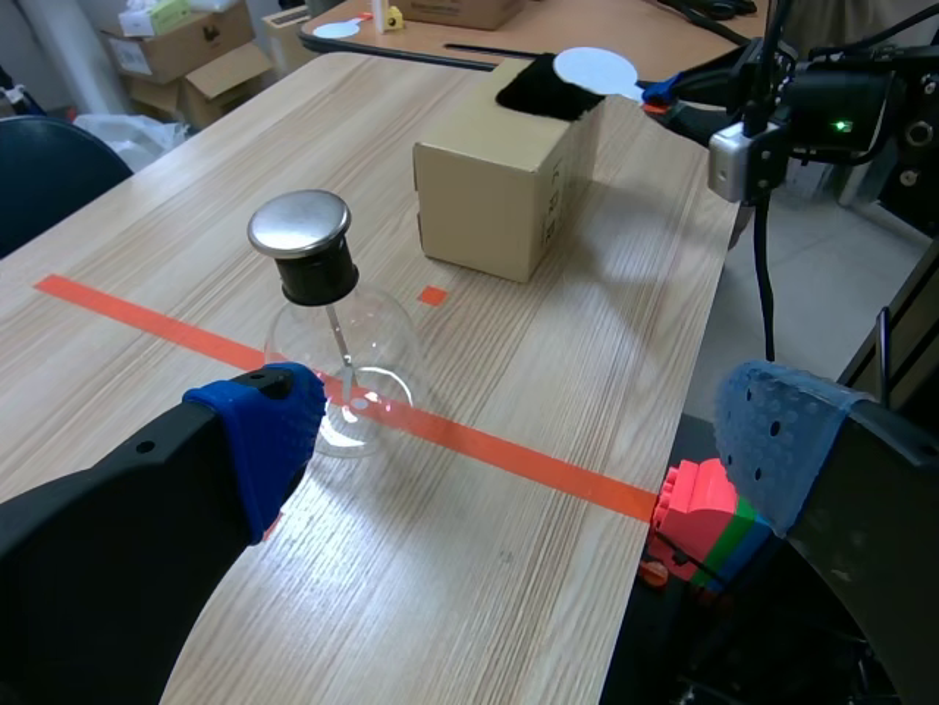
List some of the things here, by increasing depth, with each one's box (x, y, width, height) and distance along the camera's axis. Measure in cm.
red plastic block: [648, 458, 90, 122], 29.4 cm
brown cardboard box: [414, 60, 189, 222], 41.4 cm
black furry object: [496, 53, 108, 69], 45.8 cm
white round disc: [553, 47, 90, 54], 47.2 cm
dark chair: [0, 116, 132, 142], 55.8 cm
white round disc: [313, 21, 46, 17], 85.9 cm
white plastic bag: [75, 115, 111, 57], 180.5 cm
brown cardboard box: [263, 7, 55, 72], 193.0 cm
brown cardboard box: [103, 3, 151, 81], 200.9 cm
brown cardboard box: [129, 44, 144, 85], 203.0 cm

